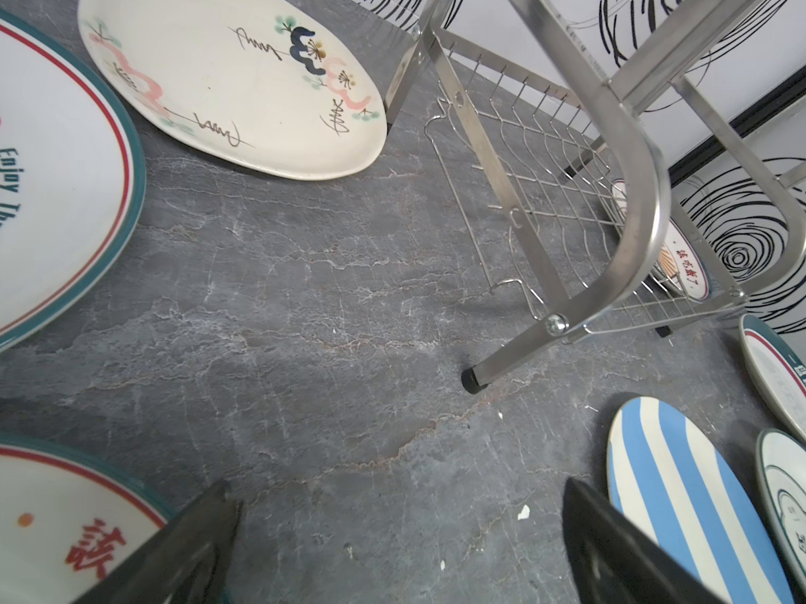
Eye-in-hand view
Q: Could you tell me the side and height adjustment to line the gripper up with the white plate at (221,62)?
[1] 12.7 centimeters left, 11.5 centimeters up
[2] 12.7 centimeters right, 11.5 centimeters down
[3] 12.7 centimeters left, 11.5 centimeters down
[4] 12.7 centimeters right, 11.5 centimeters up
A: 1
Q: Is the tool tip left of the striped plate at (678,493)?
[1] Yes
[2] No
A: 1
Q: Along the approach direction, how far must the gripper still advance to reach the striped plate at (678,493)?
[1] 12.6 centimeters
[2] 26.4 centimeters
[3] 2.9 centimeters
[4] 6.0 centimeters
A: 1
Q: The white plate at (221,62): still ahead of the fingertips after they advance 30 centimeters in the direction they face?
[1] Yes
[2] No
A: 2
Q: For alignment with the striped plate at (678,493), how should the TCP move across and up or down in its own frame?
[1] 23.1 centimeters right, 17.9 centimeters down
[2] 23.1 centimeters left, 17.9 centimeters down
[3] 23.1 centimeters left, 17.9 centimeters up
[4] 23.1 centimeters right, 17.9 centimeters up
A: 1
